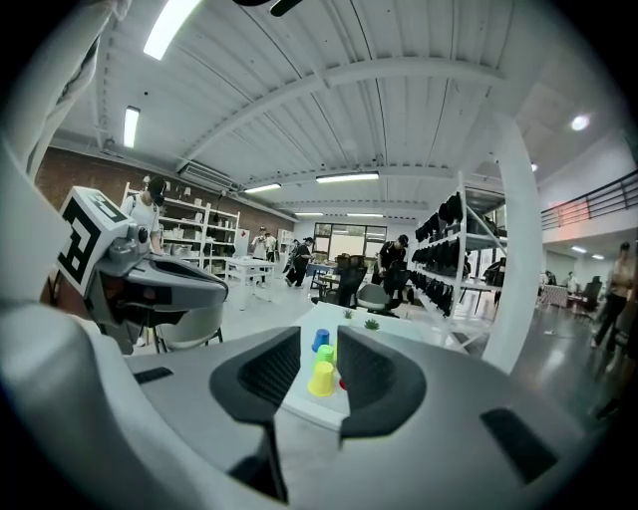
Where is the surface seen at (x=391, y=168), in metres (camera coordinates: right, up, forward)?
(1.347, 1.553, 2.410)

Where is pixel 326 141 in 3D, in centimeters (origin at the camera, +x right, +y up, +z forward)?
(13.1, 179.2, 210.5)

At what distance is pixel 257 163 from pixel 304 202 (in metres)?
2.374

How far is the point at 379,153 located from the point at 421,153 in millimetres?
695

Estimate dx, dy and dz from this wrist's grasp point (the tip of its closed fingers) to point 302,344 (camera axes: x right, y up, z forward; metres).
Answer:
(-0.057, -0.317, 0.443)

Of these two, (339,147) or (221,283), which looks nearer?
(221,283)

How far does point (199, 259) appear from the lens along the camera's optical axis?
10.713 feet

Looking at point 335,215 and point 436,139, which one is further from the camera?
point 335,215

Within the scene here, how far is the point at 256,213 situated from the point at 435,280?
17.812 feet

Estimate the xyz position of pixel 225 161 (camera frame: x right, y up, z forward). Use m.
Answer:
(-2.086, 2.051, 2.770)

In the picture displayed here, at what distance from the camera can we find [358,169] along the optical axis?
229.9cm

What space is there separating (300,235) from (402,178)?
3.755 metres

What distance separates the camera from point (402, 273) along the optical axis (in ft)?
7.539

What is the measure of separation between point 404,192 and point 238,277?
4233mm

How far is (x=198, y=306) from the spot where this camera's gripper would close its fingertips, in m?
0.116

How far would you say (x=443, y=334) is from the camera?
0.985 meters

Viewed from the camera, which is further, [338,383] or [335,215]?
[335,215]

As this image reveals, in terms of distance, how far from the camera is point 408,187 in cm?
310.4

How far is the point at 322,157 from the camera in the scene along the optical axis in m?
2.555

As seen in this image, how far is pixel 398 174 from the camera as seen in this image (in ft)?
7.741

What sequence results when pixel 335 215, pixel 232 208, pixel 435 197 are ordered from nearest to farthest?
pixel 435 197 < pixel 232 208 < pixel 335 215

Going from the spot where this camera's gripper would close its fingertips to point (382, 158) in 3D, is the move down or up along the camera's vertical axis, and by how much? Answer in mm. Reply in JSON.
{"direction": "up", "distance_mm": 1714}

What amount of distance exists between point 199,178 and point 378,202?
16.627 feet

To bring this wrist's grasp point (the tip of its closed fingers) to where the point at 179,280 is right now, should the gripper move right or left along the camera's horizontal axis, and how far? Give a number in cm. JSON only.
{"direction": "left", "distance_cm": 12.6}

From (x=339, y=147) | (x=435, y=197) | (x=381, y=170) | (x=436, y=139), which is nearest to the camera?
(x=436, y=139)

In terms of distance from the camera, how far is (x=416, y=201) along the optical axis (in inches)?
148.92

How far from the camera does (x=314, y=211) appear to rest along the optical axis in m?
5.122
